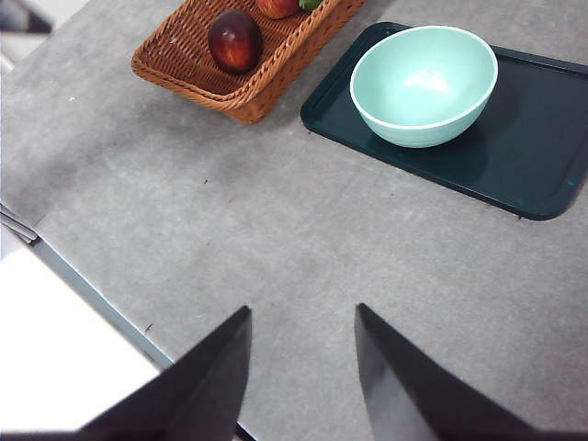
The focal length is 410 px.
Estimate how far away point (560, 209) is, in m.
0.318
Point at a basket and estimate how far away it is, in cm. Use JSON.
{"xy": [263, 87], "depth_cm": 41.2}
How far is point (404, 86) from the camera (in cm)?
41.1
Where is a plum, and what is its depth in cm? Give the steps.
Pixel: (236, 40)
Edges: (211, 54), (259, 29)
Size in the image = √((259 - 211)² + (54 - 29)²) = 54 px
Real size ≈ 6.1 cm
Distance = focal length × real size / size in the image = 410 × 6.1 / 54 = 46.3 cm
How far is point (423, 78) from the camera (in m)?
0.409
